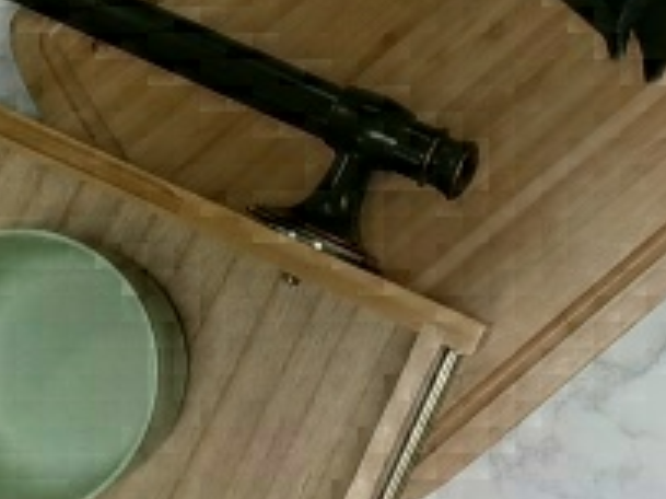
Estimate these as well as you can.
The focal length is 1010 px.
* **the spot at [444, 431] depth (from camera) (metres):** 0.449
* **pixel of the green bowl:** [24, 375]
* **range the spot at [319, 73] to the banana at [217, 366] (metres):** not found
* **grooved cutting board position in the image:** [582, 178]
